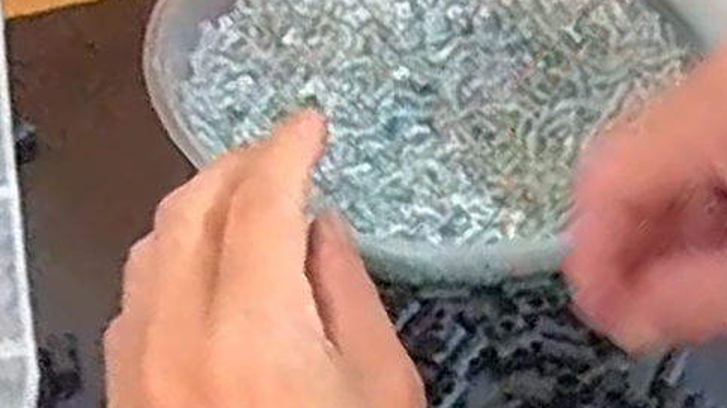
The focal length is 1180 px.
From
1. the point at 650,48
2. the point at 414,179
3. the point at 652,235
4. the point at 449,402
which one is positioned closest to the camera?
the point at 652,235

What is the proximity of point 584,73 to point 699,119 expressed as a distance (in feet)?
0.723

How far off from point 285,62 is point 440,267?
12.6 centimetres

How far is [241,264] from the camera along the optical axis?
294 mm

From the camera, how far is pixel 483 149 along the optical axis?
1.515ft

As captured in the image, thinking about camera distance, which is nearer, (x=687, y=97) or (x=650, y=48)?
(x=687, y=97)

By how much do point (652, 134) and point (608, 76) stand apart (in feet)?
0.706

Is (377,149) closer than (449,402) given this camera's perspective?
No

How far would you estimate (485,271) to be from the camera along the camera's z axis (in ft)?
1.371

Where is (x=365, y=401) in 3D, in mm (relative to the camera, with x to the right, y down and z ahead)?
(0, 49, 296)

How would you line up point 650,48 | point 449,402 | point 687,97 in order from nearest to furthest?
point 687,97, point 449,402, point 650,48

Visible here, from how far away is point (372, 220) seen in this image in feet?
1.408

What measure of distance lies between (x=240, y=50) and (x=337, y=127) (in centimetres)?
8.0

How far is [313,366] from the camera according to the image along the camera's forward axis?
0.288m

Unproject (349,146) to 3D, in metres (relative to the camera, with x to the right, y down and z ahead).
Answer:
(-0.005, -0.022, 0.452)

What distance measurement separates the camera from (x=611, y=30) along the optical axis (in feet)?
1.636

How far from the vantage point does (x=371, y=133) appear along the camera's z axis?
1.500ft

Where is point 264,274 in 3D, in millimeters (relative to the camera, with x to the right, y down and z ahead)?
(-24, 17, 292)

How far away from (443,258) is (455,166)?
4.9 centimetres

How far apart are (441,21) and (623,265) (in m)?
0.195

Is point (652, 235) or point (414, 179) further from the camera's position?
point (414, 179)

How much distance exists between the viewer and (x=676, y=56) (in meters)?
0.504

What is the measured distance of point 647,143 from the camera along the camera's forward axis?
0.280 meters
